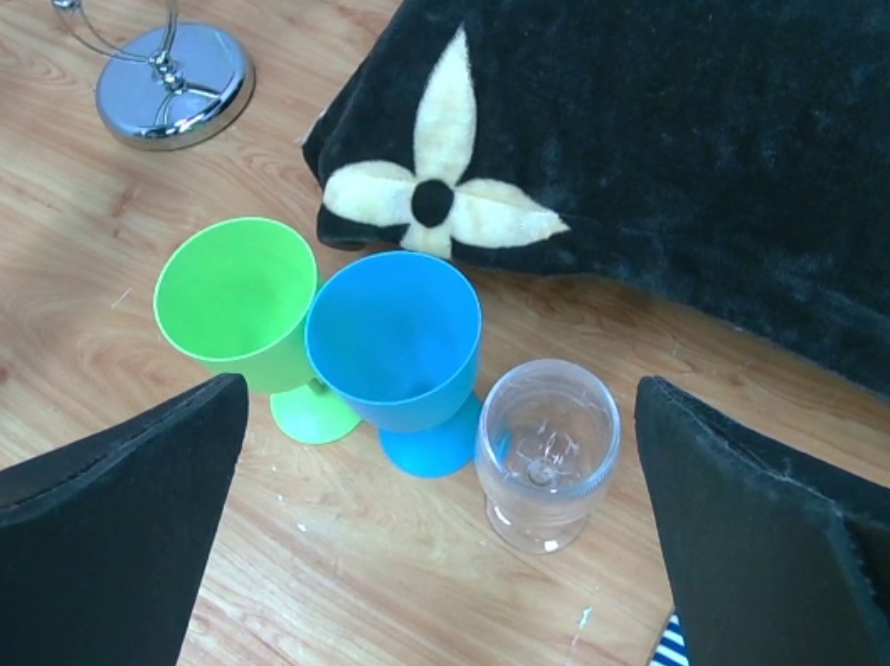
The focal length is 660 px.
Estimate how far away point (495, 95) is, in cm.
36.4
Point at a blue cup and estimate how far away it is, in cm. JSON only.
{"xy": [394, 323], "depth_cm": 36.4}
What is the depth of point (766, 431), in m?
0.447
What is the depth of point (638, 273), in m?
0.362
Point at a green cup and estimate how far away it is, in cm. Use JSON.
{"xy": [238, 286], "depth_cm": 37.7}
